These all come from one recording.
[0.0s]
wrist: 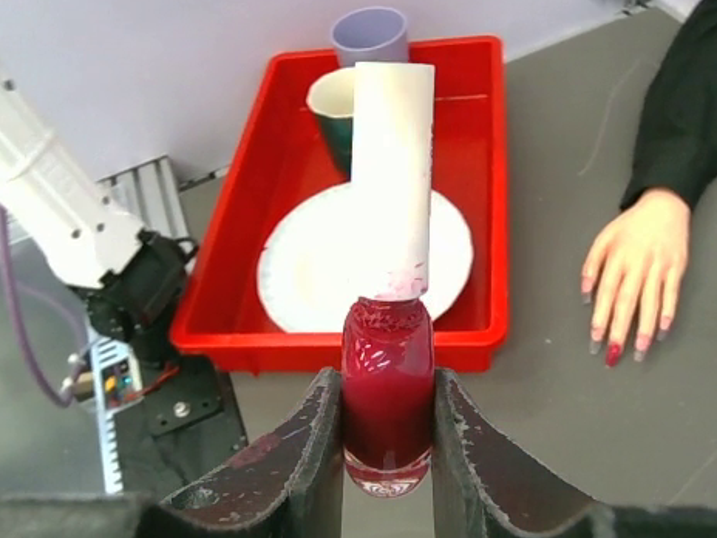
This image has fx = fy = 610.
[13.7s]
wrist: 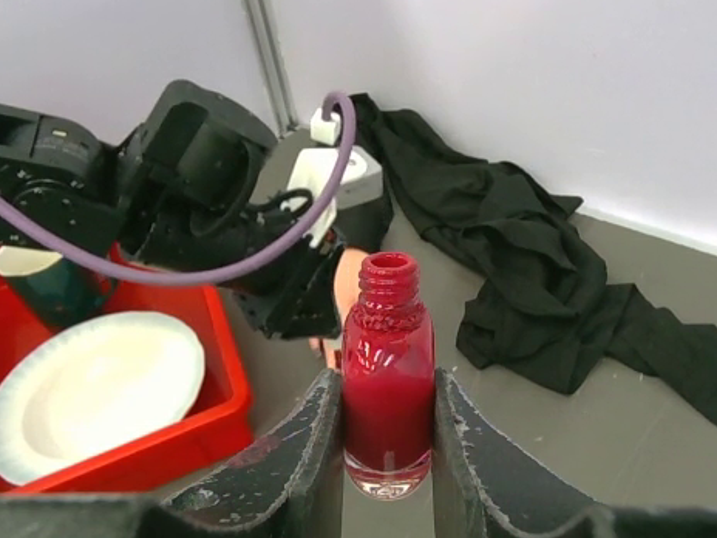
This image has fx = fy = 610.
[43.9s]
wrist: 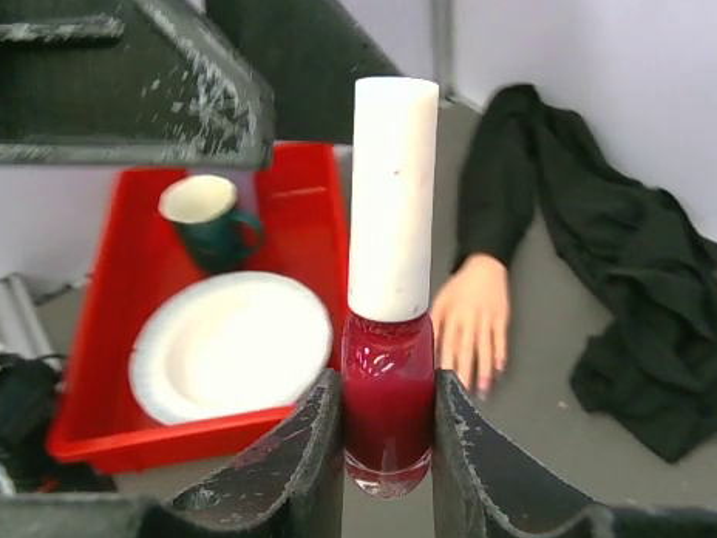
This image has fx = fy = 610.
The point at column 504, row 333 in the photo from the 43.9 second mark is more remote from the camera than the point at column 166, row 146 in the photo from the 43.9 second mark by 53.0 centimetres.
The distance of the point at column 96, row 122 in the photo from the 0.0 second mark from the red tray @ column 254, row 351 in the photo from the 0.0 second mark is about 43.2 centimetres.
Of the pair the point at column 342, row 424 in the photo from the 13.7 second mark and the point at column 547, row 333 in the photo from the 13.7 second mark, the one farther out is the point at column 547, row 333 in the photo from the 13.7 second mark.
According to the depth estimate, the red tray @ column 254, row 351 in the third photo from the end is 52.3 centimetres from the camera.
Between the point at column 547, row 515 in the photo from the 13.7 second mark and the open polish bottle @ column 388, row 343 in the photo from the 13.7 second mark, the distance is 5.7 centimetres.
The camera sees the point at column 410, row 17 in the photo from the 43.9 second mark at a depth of 98.0 centimetres.
